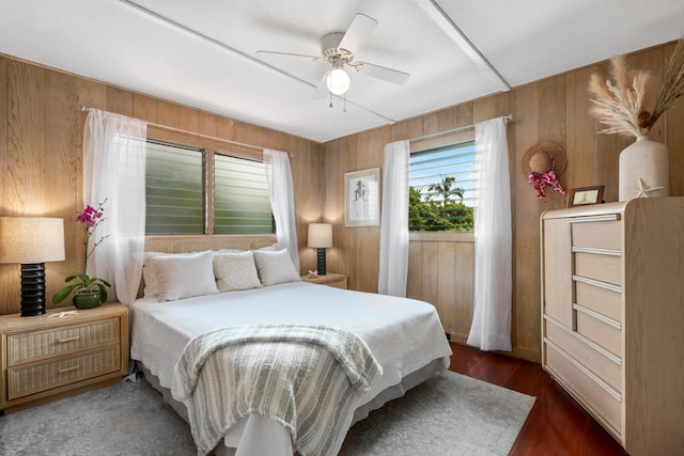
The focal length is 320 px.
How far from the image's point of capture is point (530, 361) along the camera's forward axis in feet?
9.61

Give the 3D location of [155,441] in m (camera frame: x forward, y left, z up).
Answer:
(1.84, 1.06, -1.22)

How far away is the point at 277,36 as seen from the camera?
2.19 metres

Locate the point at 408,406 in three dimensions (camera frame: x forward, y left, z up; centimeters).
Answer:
(220, -46, -122)

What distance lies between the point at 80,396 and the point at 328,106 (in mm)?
3271

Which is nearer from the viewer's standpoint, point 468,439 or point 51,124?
point 468,439

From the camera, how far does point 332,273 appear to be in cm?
457

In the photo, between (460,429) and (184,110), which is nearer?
(460,429)

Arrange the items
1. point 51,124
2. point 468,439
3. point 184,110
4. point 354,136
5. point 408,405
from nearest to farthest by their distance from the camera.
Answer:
point 468,439, point 408,405, point 51,124, point 184,110, point 354,136

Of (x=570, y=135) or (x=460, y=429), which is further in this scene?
(x=570, y=135)

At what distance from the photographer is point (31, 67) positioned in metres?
2.55

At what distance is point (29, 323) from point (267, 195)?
254 cm

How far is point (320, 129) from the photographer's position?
4.22 metres

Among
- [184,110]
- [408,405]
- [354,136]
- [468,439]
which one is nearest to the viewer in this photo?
[468,439]

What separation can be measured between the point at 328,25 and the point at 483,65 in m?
1.30

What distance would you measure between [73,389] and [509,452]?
2931 millimetres

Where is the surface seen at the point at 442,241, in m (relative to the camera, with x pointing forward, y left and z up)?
(3.54, -1.11, -0.15)

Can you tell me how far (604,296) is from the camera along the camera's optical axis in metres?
1.82

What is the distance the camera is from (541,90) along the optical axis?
287 cm

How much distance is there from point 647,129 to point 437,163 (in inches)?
72.7

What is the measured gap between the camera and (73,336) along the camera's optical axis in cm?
232

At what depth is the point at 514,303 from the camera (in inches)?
119

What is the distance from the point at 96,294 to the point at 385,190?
3.00m
